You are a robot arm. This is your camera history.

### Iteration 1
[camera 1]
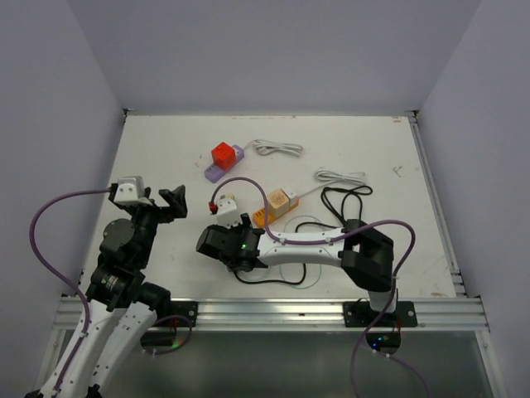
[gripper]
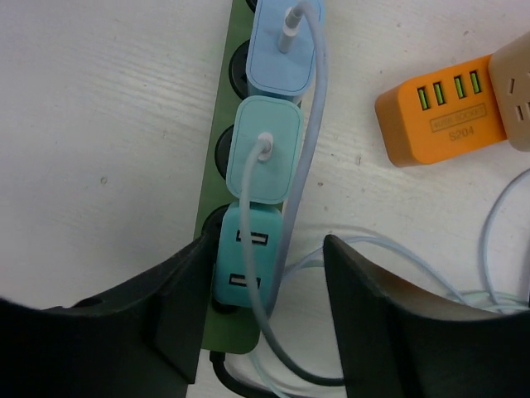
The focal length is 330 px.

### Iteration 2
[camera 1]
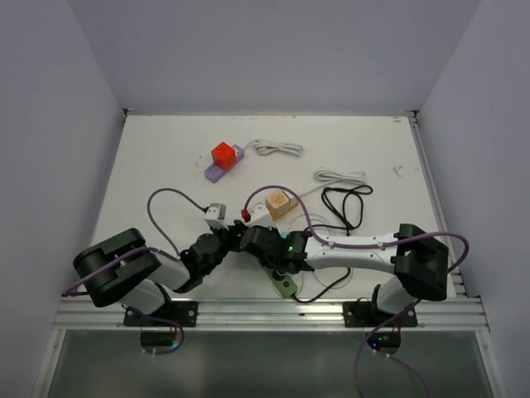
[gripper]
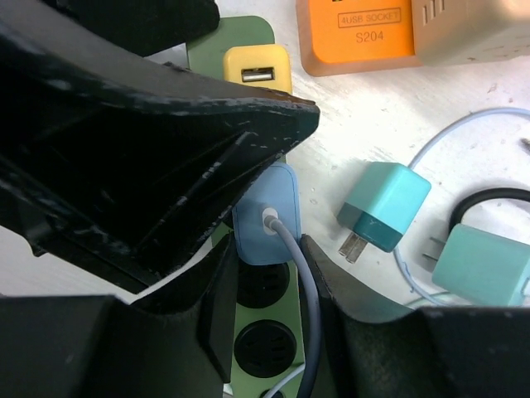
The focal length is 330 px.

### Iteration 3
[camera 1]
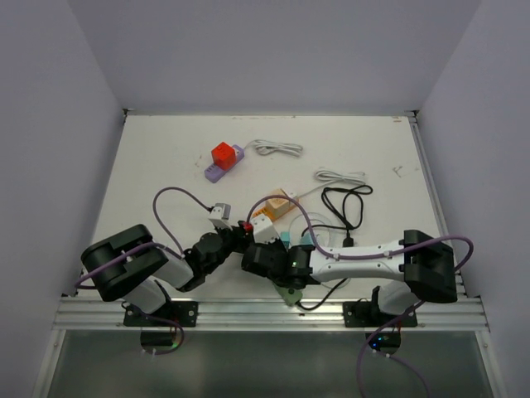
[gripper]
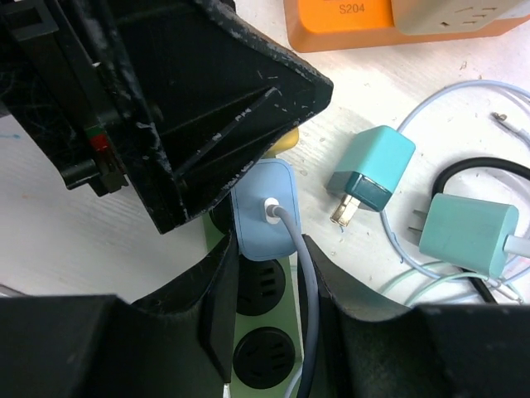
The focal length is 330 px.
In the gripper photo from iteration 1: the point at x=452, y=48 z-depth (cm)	20.6
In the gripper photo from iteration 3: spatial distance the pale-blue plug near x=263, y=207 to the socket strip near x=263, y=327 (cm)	8.9
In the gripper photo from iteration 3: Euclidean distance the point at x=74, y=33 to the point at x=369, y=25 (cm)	16.5
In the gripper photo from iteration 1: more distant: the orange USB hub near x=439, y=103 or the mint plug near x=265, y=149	orange USB hub
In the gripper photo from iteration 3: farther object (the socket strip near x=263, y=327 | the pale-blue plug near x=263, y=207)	socket strip
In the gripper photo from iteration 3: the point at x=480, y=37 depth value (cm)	22.4
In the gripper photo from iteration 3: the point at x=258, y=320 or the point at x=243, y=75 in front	point at x=243, y=75
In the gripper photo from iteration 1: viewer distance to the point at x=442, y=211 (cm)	21.5
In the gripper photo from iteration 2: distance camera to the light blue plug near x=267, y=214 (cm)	13.2
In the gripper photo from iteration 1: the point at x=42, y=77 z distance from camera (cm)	19.3
